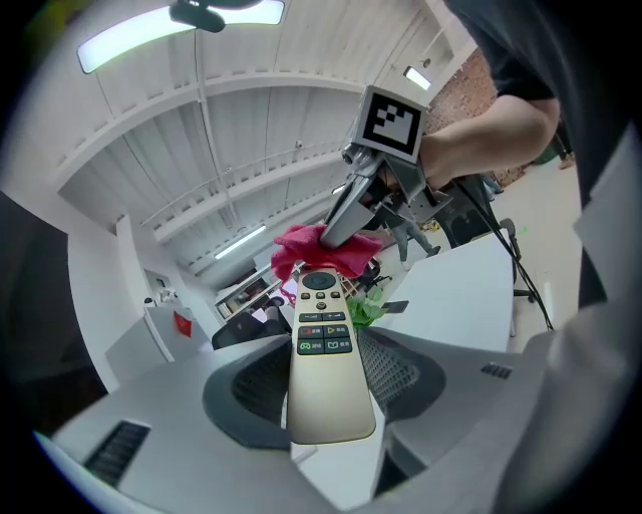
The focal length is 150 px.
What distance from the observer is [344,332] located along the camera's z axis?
0.315 feet

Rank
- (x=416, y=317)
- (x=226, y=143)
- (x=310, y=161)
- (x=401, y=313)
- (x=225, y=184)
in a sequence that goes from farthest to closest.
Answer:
(x=310, y=161), (x=225, y=184), (x=226, y=143), (x=401, y=313), (x=416, y=317)

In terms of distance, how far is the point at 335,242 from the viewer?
184 mm

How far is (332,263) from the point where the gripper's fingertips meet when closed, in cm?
8.6

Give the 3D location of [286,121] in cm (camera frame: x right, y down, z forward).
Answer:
(-48.4, -175.9, 160.1)

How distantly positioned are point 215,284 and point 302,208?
302.5cm

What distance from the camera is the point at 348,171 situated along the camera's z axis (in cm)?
413.0

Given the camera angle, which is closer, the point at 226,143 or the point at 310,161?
the point at 226,143

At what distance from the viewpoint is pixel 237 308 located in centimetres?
269.6

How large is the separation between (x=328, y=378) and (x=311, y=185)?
3.974 meters

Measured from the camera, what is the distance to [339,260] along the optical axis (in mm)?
187

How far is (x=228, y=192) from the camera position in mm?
1784

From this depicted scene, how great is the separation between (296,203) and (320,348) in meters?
4.129

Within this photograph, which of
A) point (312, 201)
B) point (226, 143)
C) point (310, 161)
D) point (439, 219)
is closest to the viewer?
point (439, 219)

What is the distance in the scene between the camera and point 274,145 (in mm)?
1840

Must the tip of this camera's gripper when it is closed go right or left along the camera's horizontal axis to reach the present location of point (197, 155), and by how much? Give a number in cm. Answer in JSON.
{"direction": "left", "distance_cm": 137.1}

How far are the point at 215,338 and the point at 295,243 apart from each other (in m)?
0.983

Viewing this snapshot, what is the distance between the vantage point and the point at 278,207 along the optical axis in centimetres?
344.2

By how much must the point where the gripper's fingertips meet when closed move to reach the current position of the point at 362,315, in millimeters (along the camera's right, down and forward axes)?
(154, 198, 472)

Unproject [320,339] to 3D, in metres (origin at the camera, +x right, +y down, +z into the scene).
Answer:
(-0.002, 0.056, 0.091)

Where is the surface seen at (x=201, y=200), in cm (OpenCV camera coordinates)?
(-169.7, -75.5, 171.2)

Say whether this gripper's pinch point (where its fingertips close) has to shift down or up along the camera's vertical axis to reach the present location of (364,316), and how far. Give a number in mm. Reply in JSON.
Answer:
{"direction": "down", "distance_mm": 201}

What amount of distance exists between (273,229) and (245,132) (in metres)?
2.597

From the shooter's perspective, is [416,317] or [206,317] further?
[206,317]

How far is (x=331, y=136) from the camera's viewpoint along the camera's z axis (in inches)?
94.22

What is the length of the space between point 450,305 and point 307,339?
0.583 metres

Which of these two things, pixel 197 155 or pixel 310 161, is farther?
pixel 310 161
